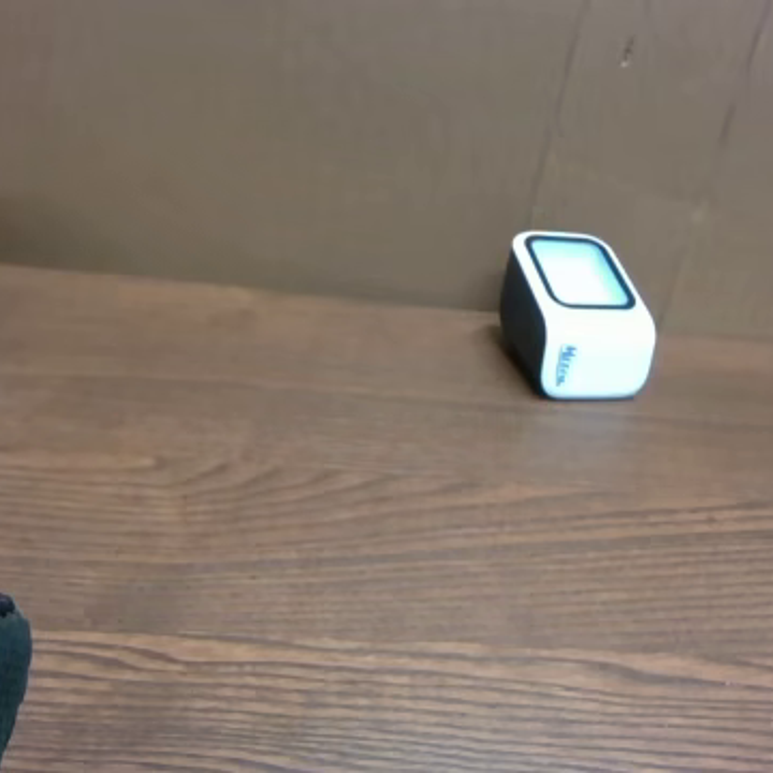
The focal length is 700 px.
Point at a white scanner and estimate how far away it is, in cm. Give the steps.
Position in the image: (578, 316)
Edges: (499, 316), (651, 316)
Apparent span = 651 - 499 = 152 px
Real span ≈ 11.8 cm
Depth = focal length × real span / apparent span = 700 × 11.8 / 152 = 54.3 cm
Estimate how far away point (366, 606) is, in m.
0.320
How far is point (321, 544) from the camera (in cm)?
35.0
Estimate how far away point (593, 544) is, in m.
0.379
